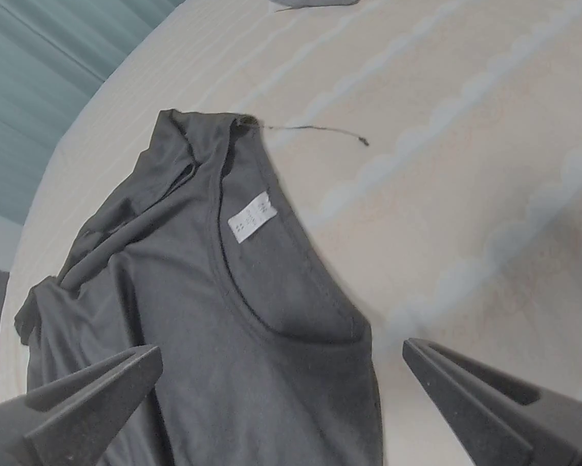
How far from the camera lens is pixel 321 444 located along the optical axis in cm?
10.5

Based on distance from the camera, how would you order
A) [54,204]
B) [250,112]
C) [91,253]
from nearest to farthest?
1. [250,112]
2. [91,253]
3. [54,204]

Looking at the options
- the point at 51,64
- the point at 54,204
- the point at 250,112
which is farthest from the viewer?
the point at 51,64

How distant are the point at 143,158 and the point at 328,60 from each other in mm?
220

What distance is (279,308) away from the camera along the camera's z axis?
14.3cm

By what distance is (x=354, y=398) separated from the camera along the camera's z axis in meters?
0.105

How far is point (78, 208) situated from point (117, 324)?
32.1 cm

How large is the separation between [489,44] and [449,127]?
0.082m

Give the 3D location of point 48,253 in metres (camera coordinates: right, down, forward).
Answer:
(-0.494, 0.050, 0.419)

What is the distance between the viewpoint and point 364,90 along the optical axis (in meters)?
0.169

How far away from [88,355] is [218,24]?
1.780 ft

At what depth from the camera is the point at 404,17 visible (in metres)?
0.174

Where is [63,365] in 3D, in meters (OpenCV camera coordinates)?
(-0.266, 0.163, 0.233)

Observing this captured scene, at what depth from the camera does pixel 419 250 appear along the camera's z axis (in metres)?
0.120

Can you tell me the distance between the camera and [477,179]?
0.378 ft

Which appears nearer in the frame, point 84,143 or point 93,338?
point 93,338

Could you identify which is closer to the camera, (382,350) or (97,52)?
(382,350)

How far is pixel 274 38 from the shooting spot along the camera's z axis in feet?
0.846

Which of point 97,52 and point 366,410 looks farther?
point 97,52

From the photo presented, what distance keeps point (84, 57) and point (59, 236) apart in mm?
1323

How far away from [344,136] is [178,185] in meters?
0.144

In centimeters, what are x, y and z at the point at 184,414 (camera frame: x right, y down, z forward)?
(-6.8, 12.0, 14.7)

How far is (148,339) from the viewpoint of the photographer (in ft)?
0.609
